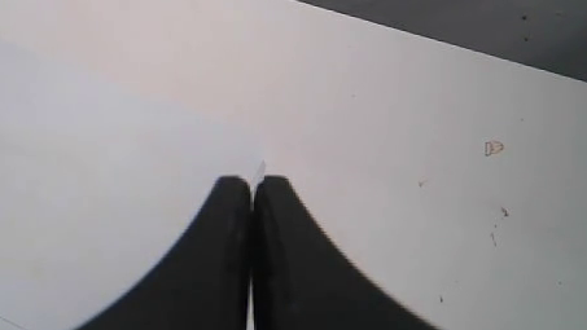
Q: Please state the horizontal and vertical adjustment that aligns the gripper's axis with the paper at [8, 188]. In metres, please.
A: 0.165 to the left; 0.160 down
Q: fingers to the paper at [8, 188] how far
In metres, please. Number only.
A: 0.381
